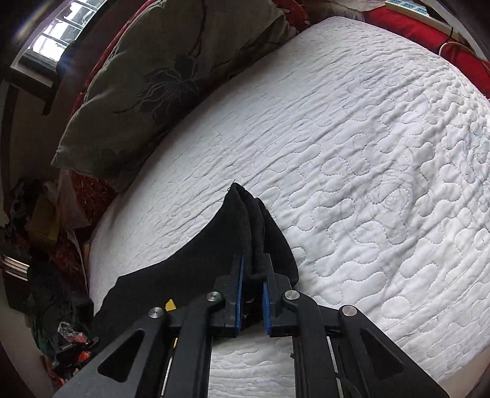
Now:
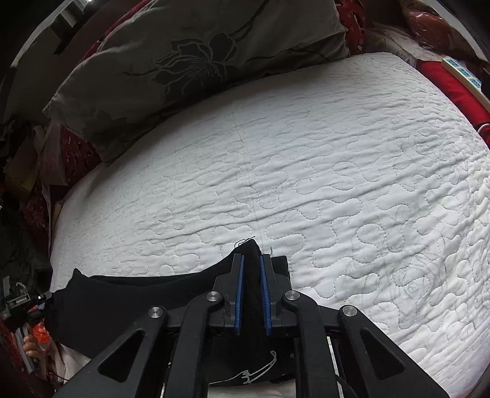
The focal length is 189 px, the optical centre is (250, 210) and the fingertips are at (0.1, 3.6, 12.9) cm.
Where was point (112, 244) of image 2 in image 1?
[139, 250]
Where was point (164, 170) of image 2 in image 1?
[168, 178]
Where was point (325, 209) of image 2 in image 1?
[290, 160]
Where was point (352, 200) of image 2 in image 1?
[311, 146]
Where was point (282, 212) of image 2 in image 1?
[258, 175]
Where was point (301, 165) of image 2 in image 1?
[266, 135]
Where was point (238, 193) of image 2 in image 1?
[224, 173]
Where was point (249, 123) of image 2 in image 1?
[222, 120]
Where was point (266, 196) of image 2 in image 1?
[245, 167]
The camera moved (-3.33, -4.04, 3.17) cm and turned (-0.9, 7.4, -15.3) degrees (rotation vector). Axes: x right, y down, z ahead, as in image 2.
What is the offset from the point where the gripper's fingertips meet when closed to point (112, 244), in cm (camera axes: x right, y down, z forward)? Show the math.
In image 1: (139, 250)
Lens distortion: too large to triangulate
Depth by eye ≈ 21.3 cm
Right of the camera ≈ -19.5 cm
Down from the camera ≈ 4.9 cm
From the fingertips = (right, down, depth) - fingertips = (-19.5, 4.9, 21.3) - (0.1, 3.6, 12.9) = (-19.6, 1.3, 8.4) cm
If I closed now, would that point be between the fingertips? no
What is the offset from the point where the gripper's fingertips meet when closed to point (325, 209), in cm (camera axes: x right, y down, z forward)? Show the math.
In image 1: (290, 160)
Lens distortion: small
Without the rotation = (290, 160) rotated by (0.9, -7.4, 15.3) degrees = (277, 167)
Shift in x = 277 - 325 = -48 px
Pixels from centre = 277 - 250 = 27 px
Depth = (focal length · move right - pixels from centre · move ahead) / shift = (189 · (-3.33) - 27 · 3.17) / (-48) = (-629.37 - 85.59) / (-48) = -714.96 / (-48) = 14.9 cm
Right of the camera ≈ 6.3 cm
Down from the camera ≈ -0.1 cm
From the fingertips = (right, down, depth) - fingertips = (6.3, -0.1, 14.9) - (0.1, 3.6, 12.9) = (6.2, -3.7, 2.0) cm
If I closed now, would that point be between the fingertips? no
